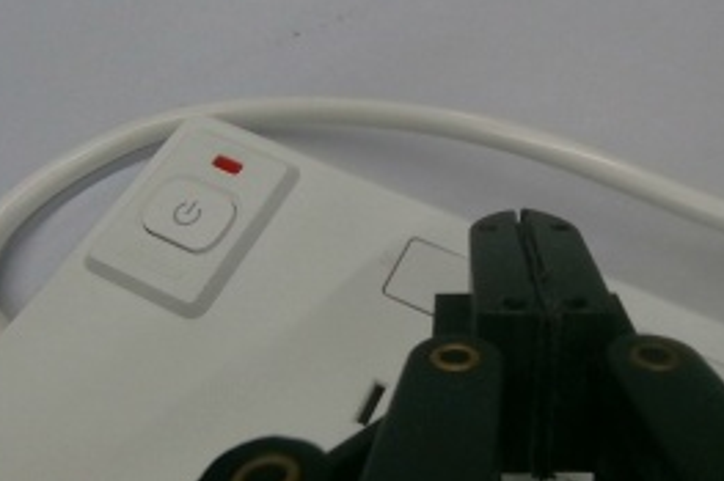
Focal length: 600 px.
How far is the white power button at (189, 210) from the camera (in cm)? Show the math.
Actual size ≈ 1.4 cm
Endpoints: (173, 244), (203, 185)
Size in the image = √((203 - 173)² + (244 - 185)²) = 66 px
Depth = focal length · actual size / size in the image = 600 · 1.4 / 66 = 12.7 cm
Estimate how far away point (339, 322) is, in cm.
11.4
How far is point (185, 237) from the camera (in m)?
0.119
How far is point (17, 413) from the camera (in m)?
0.105
